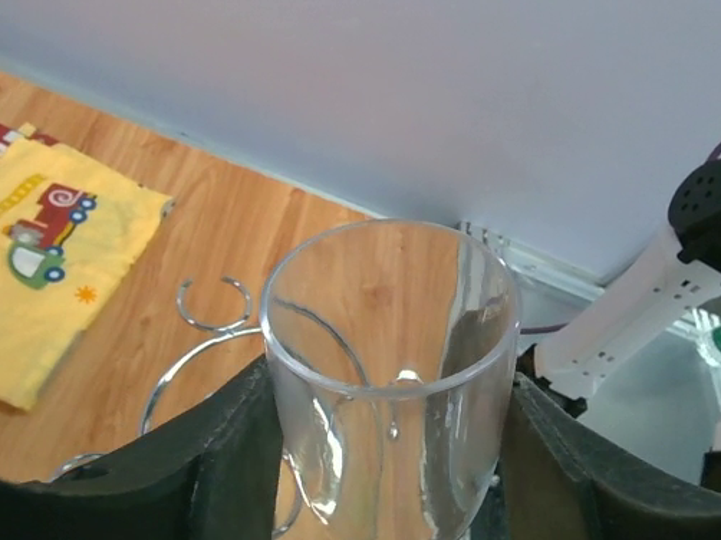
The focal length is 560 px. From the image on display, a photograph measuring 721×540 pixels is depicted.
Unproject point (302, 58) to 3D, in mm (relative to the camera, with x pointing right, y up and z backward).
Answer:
(-70, 256, -700)

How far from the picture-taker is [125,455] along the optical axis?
82 mm

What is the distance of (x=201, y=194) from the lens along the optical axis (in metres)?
0.717

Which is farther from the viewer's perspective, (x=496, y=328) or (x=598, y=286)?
(x=598, y=286)

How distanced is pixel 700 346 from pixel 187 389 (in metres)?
0.878

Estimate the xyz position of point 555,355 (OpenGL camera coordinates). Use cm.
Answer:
(19.7, -8.6, -55.1)

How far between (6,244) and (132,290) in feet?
0.404

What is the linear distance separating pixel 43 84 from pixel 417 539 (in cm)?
82.0

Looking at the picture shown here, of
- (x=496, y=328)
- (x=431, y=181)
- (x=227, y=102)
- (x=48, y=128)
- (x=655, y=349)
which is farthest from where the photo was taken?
(x=655, y=349)

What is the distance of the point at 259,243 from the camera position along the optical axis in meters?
0.710

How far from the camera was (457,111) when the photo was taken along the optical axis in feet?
2.385

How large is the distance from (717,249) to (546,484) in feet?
1.397

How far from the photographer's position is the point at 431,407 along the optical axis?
104mm

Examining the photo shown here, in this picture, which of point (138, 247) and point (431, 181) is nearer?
point (138, 247)

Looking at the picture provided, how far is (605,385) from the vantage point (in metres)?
0.814

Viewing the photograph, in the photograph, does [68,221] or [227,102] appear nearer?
[68,221]

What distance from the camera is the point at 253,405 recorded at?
10.5cm

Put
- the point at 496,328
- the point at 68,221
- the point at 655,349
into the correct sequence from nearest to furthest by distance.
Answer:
1. the point at 496,328
2. the point at 68,221
3. the point at 655,349

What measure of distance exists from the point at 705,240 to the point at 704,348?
0.668 meters

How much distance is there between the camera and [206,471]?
78 mm

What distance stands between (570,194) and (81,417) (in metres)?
0.677

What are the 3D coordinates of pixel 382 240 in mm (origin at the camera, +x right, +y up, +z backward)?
(6, 8, -147)

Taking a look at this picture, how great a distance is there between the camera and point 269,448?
0.087 metres
